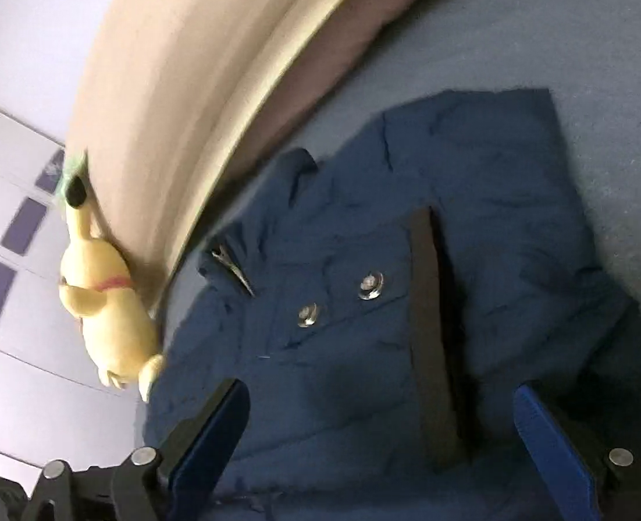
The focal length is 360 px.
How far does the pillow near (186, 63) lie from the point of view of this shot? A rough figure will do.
0.45m
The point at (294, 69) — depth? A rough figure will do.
0.49m
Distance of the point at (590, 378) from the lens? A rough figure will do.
0.10m
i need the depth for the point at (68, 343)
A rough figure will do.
1.25m
